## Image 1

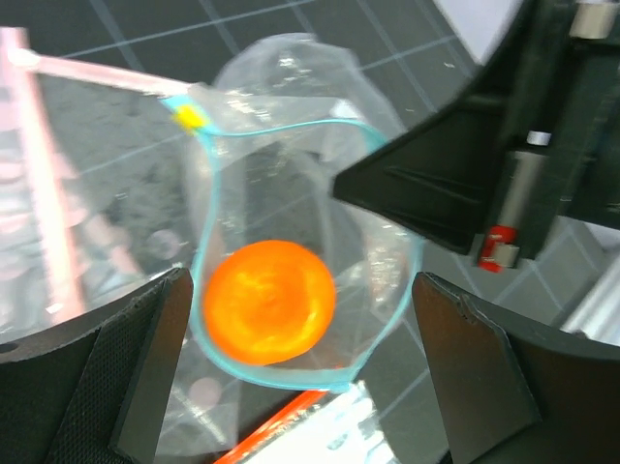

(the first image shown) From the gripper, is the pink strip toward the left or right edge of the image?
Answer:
Left.
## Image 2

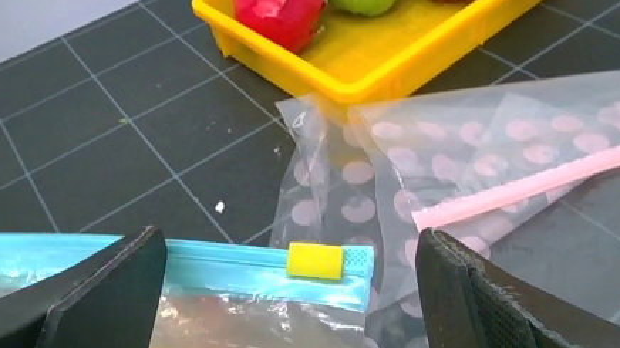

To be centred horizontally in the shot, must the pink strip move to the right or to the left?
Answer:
Left.
